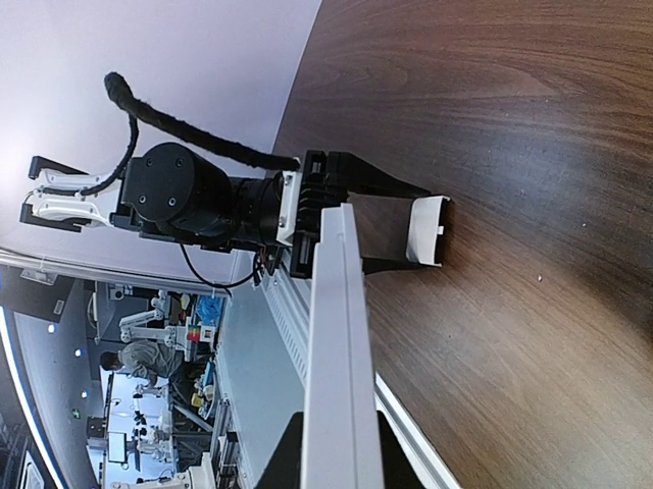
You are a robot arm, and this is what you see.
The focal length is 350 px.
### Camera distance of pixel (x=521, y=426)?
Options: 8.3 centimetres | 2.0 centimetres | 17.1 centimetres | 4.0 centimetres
17.1 centimetres

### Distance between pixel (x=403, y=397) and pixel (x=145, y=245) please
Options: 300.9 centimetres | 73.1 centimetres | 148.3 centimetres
73.1 centimetres

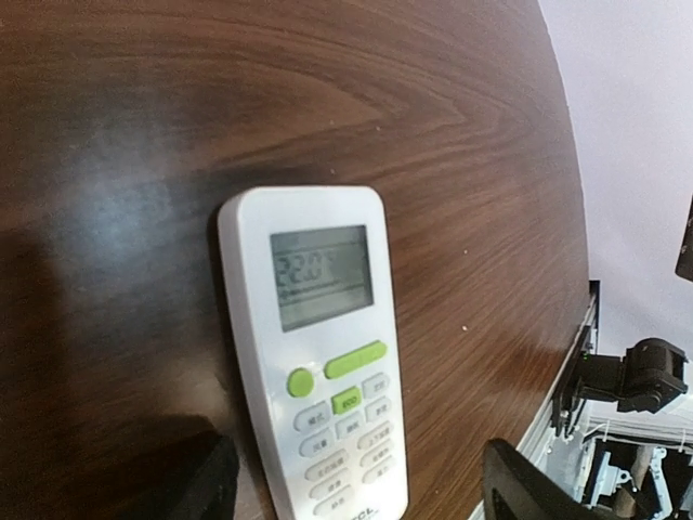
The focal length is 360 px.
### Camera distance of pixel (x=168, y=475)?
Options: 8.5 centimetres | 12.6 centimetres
8.5 centimetres

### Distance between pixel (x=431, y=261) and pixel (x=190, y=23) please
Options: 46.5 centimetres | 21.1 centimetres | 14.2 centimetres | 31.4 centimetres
14.2 centimetres

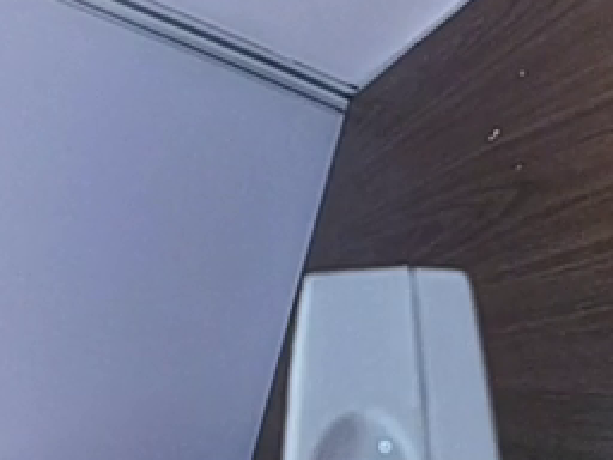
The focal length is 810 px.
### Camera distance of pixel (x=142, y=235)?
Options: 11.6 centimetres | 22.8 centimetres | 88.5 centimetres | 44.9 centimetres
88.5 centimetres

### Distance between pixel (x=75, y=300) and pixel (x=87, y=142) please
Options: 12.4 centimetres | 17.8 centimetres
17.8 centimetres

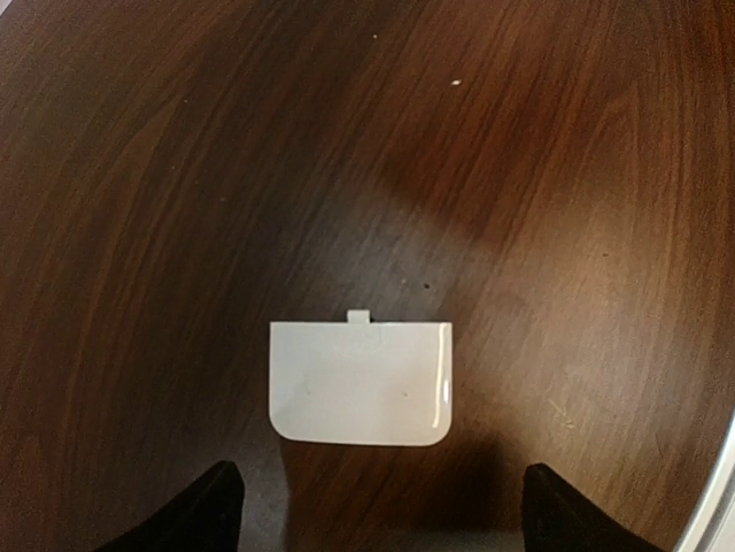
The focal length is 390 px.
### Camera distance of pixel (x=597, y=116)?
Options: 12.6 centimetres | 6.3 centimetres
12.6 centimetres

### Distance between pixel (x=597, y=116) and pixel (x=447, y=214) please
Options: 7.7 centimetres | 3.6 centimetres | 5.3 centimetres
7.7 centimetres

